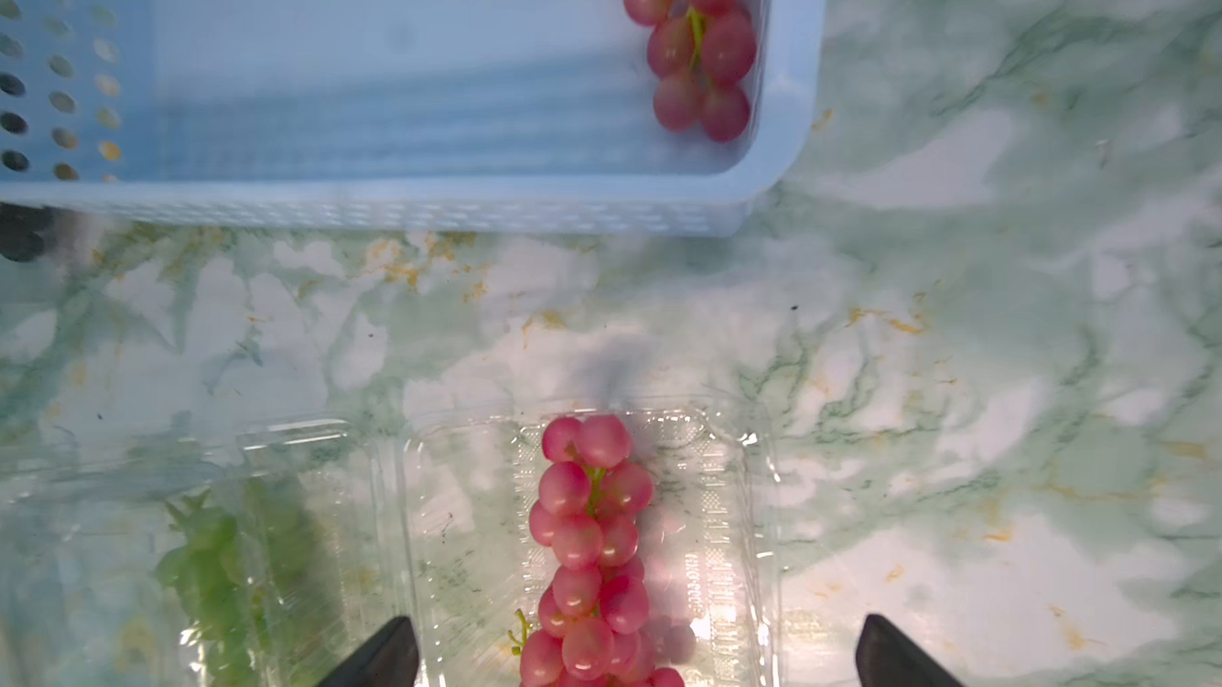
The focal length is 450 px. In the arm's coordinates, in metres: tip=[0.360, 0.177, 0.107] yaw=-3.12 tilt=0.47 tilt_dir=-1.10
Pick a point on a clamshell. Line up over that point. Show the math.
Clamshell: pixel (729, 548)
Where the gripper would land: (677, 500)
Offset right in the picture ≈ 0.022 m
Offset up in the picture ≈ -0.017 m
Picture right, in the arm's axes = (cos(yaw), sin(yaw)) = (cos(-3.12), sin(-3.12)) = (-1.000, -0.022)
Picture up, in the arm's axes = (-sin(yaw), cos(yaw)) = (0.022, -1.000)
Move = offset right × picture right + offset up × picture up = 0.022 × (-1.000, -0.022) + (-0.017) × (0.022, -1.000) = (-0.022, 0.017) m
New position = tip + move = (0.360, 0.177) + (-0.022, 0.017) = (0.338, 0.194) m
Length of the move = √((-0.022)² + 0.017²) = 0.028 m
Already lined up (within 0.02 m)? 0.028 ≥ 0.02, so no
